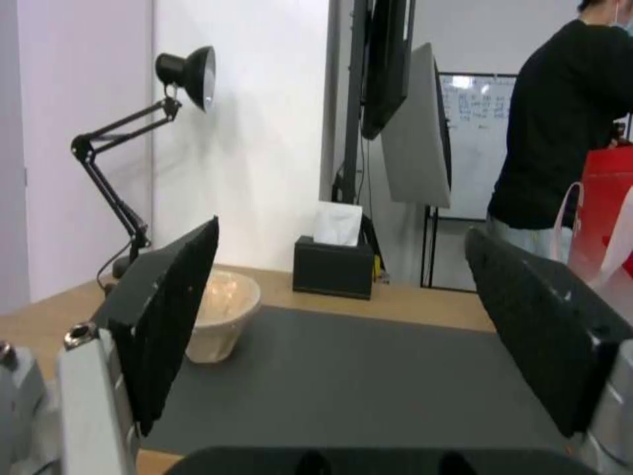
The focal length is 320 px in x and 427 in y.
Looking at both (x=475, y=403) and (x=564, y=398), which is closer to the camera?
(x=564, y=398)

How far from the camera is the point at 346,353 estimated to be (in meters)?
0.536

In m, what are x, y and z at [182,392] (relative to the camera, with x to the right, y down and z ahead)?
(-0.171, 0.149, 0.410)

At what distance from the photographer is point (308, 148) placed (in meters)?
0.942

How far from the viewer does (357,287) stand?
792mm

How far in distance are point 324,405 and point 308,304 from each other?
1.053 ft

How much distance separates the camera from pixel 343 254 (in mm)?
789

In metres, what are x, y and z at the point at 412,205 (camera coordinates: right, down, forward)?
(0.913, -0.234, 3.010)

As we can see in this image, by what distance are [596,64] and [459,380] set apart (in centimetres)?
114.1

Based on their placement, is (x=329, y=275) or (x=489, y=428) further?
(x=329, y=275)

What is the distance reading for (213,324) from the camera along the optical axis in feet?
1.402

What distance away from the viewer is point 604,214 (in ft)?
1.454

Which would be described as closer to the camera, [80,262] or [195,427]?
[195,427]

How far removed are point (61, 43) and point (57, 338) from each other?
2.591ft

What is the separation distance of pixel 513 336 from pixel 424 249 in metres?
2.855

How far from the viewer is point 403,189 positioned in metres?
2.108

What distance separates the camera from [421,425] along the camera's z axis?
38.7 cm

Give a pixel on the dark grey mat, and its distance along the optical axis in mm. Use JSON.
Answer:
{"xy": [369, 383], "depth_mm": 460}
